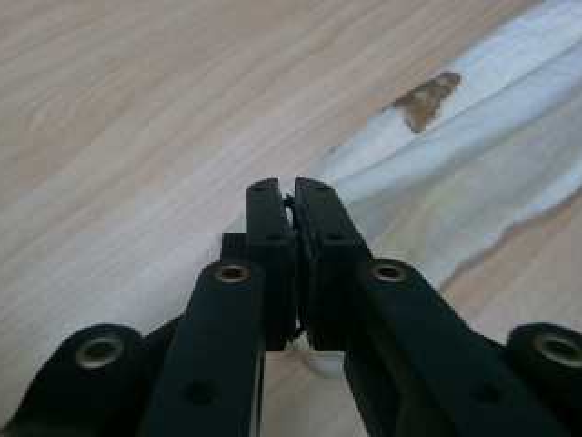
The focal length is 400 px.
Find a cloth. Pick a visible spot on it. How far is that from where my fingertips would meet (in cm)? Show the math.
Where the fingertips would meet: pixel (294, 241), depth ≈ 11.2 cm
Cloth: pixel (446, 173), depth ≈ 16.5 cm
Forward = object depth - fingertip depth = 16.5 - 11.2 = 5.3 cm
Right of the fingertips ≈ 6.9 cm
Down from the fingertips ≈ -2.5 cm
Straight-line distance = sqrt(forward^2 + right^2 + down^2) = sqrt(5.3^2 + 6.9^2 + (-2.5)^2) = 9.1 cm
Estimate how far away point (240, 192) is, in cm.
17.3
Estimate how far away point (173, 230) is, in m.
0.164
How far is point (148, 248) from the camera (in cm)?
16.0
